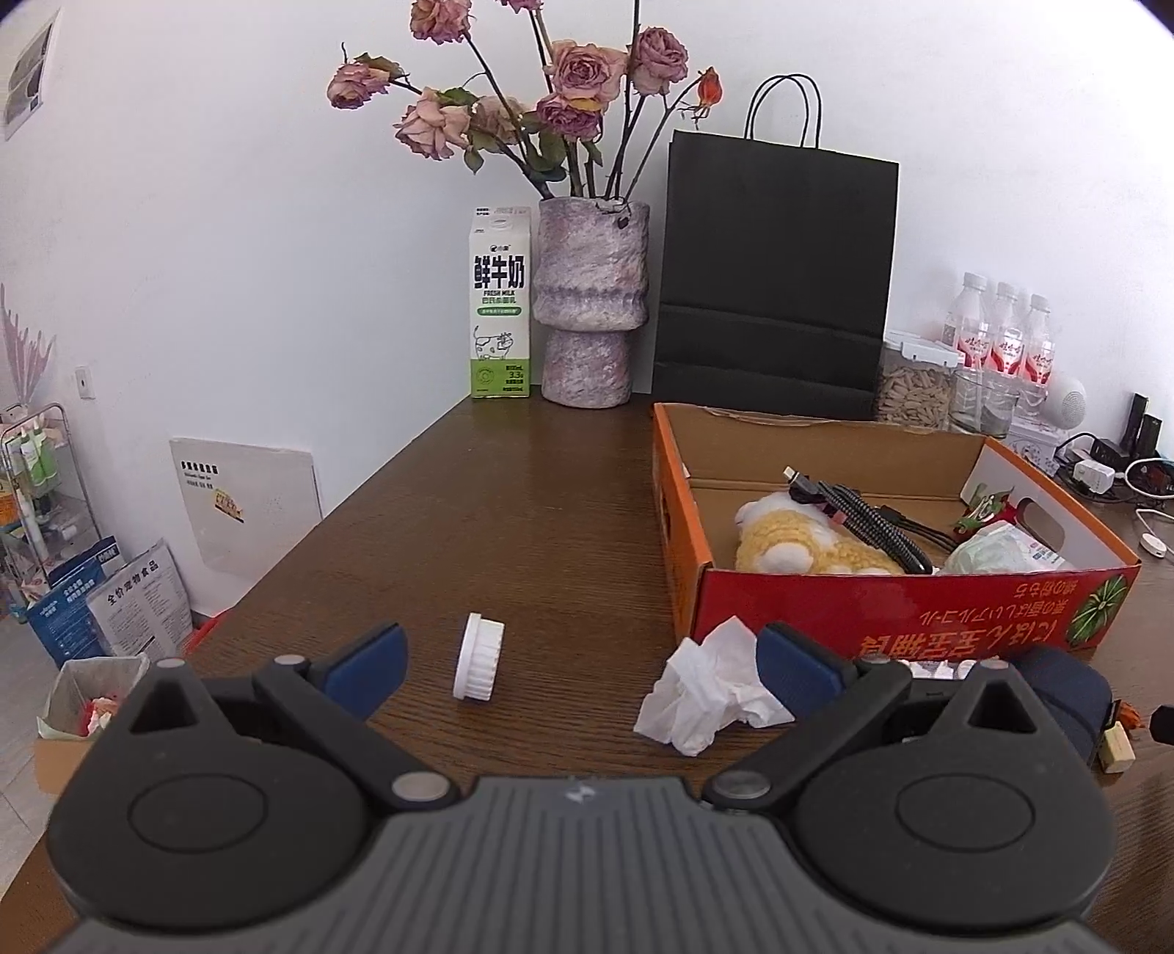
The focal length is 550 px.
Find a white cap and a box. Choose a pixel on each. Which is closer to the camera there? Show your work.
White cap: at (483, 634), depth: about 23.1 cm
Box: at (499, 240), depth: about 57.8 cm
Depths: 23.1 < 57.8
Closer: white cap
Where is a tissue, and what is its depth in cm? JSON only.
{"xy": [711, 684], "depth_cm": 18.4}
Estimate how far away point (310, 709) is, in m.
0.074
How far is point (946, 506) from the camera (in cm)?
43.5
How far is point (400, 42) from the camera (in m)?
0.551
